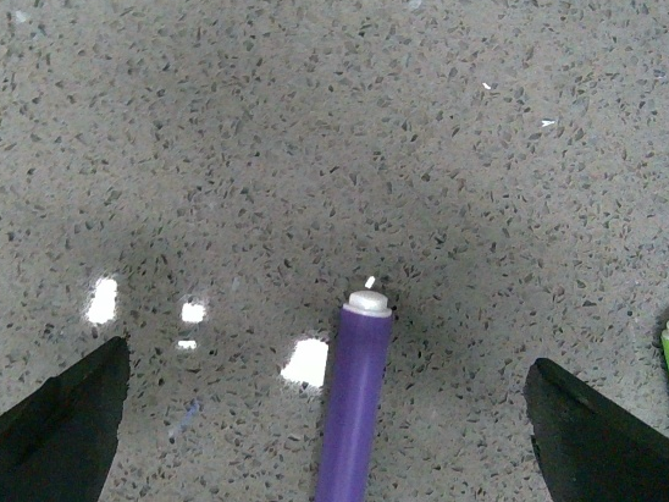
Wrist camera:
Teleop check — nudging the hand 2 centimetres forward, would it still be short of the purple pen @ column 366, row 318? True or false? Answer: True.
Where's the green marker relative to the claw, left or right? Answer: Right.
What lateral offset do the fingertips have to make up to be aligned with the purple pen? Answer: 1.5 centimetres right.
